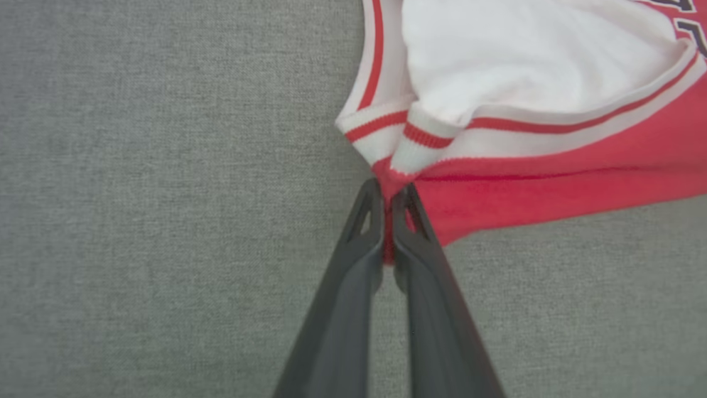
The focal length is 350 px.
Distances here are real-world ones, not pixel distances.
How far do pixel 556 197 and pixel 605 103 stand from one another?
0.147 feet

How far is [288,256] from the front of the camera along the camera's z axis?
13.6 cm

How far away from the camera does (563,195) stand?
0.15 metres

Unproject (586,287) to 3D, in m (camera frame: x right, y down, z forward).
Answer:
(0.101, 0.039, 0.147)

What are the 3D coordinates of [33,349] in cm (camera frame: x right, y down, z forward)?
(-11.3, 5.3, 12.7)

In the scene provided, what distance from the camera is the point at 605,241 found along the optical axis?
0.15 meters

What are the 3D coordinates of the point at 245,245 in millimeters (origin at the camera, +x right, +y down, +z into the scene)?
(-40, 17, 135)

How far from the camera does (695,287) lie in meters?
0.15

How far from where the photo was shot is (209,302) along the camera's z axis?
133 mm

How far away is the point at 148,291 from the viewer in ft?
0.43

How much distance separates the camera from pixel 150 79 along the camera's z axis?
13.7 centimetres

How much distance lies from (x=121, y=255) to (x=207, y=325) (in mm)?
40

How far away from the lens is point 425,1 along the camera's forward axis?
134mm

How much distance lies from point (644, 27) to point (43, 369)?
0.29m

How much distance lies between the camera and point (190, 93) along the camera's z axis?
13.8 cm

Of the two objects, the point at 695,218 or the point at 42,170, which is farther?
the point at 695,218

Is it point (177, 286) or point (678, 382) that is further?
point (678, 382)

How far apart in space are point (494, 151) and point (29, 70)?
18.7 cm

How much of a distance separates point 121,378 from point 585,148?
0.660ft

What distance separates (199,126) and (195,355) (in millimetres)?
85
